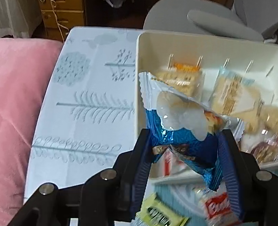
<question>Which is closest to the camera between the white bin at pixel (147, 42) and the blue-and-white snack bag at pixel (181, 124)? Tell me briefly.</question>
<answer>The blue-and-white snack bag.</answer>
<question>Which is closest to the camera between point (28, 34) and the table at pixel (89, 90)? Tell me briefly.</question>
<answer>The table at pixel (89, 90).</answer>
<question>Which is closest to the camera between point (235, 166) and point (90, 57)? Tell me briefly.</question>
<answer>Point (235, 166).</answer>
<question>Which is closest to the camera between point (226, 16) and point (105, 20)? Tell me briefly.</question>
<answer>Point (226, 16).</answer>
